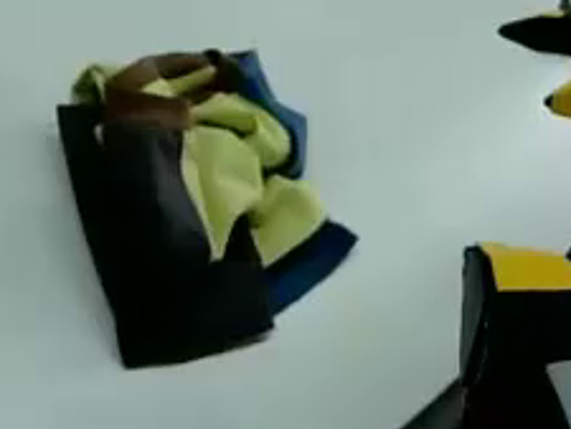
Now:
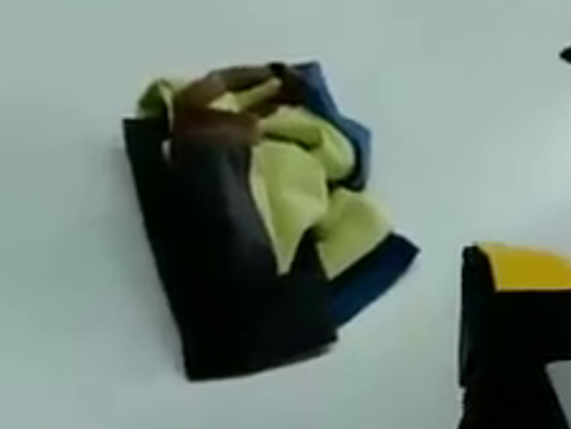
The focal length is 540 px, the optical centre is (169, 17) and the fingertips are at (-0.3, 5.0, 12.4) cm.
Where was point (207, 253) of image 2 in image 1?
[140, 239]
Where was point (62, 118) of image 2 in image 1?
out of view
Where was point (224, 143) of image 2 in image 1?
[156, 128]
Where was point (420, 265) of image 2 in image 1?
[358, 253]
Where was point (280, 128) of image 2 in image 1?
[214, 114]
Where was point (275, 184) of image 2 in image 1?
[207, 170]
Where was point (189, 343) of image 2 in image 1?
[123, 331]
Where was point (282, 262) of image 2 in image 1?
[216, 249]
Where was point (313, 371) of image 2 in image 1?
[250, 360]
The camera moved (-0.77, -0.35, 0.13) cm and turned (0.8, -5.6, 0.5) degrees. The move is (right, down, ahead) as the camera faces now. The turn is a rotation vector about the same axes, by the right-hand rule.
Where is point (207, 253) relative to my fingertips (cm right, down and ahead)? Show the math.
In image 1: (140, 239)
Lens distortion: too large to triangulate
Depth by eye ≈ 25.3 cm
Right of the camera ≈ 1.9 cm
Down from the camera ≈ 11.9 cm
Offset = (right, down, depth) − fingertips = (1.9, 11.9, 25.3) − (-0.3, 5.0, 12.4) = (2.2, 6.9, 12.9) cm
If I closed now, would that point be between the fingertips? no
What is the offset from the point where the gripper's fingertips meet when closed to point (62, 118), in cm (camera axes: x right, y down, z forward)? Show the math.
In image 1: out of view, so can't triangulate
Depth by eye ≈ 37.8 cm
Right of the camera ≈ -7.7 cm
Down from the camera ≈ 7.2 cm
Offset = (right, down, depth) − fingertips = (-7.7, 7.2, 37.8) − (-0.3, 5.0, 12.4) = (-7.4, 2.2, 25.4) cm
If I closed now, would that point be between the fingertips? no
